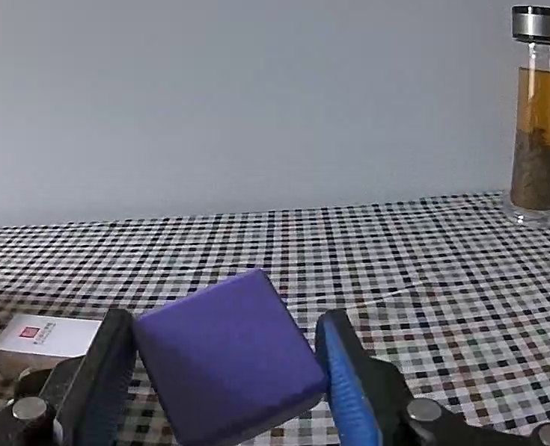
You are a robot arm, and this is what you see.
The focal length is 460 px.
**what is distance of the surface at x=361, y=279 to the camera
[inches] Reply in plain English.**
It's 13.7 in away.

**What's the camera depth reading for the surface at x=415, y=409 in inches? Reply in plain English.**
Close to 3.1 in.

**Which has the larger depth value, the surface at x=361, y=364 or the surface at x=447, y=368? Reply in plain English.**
The surface at x=447, y=368 is the more distant one.

